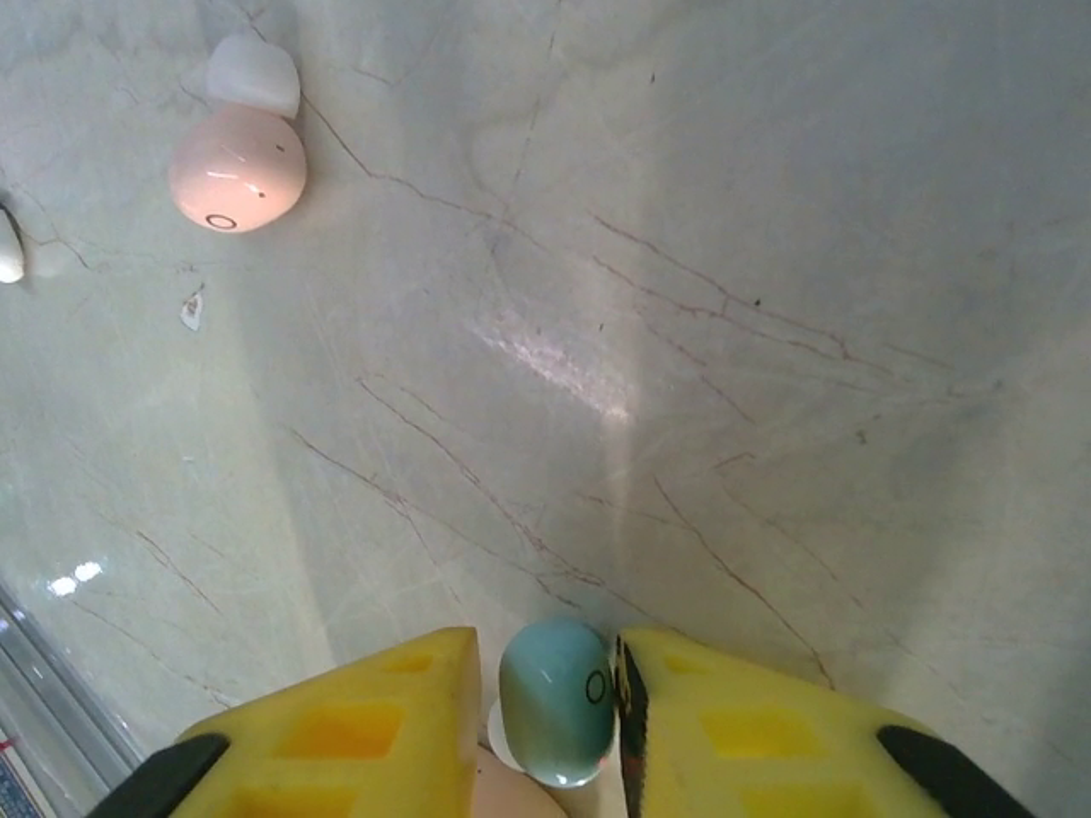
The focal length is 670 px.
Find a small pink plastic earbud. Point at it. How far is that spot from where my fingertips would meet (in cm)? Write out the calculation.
Where the fingertips would meet: pixel (548, 663), depth ≈ 9.3 cm
Small pink plastic earbud: pixel (241, 162), depth ≈ 9.1 cm
Ahead = object depth - fingertip depth = 9.1 - 9.3 = -0.2 cm
Right of the fingertips ≈ -4.2 cm
Down from the fingertips ≈ -6.9 cm
Straight-line distance = √(ahead² + right² + down²) = √((-0.2)² + (-4.2)² + (-6.9)²) = 8.1 cm
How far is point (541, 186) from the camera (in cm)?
8.0
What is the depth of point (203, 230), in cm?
11.7
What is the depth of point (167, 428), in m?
0.14
